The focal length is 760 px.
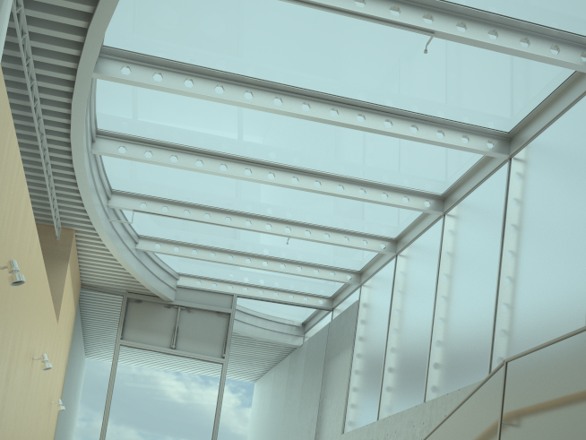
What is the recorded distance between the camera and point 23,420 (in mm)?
8386

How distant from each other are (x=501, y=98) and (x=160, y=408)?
829cm

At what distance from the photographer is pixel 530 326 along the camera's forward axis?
7406 millimetres

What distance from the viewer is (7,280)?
248 inches

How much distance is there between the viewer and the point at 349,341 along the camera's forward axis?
43.9 feet

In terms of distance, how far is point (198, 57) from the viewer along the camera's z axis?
26.7 ft

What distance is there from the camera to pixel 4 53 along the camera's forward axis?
7386mm

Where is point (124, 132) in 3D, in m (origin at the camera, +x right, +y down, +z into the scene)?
(-1.97, -0.96, 9.66)

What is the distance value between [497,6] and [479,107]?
1.55 m

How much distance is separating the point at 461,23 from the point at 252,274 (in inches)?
309

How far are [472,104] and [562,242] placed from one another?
1.89 m

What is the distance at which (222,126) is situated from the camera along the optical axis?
9344 mm

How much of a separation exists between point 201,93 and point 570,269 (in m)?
3.97

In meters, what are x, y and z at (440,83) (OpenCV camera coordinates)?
(1.45, -1.27, 8.19)

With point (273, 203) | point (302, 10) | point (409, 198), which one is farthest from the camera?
point (273, 203)

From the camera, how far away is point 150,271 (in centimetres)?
1355

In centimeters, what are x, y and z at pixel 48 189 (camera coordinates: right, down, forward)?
(-290, -32, 962)

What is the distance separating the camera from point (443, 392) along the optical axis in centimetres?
896

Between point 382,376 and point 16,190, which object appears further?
point 382,376

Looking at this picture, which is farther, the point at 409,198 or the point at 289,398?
the point at 289,398

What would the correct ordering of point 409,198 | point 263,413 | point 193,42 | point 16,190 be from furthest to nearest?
point 263,413, point 409,198, point 193,42, point 16,190

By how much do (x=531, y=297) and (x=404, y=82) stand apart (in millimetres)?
2456
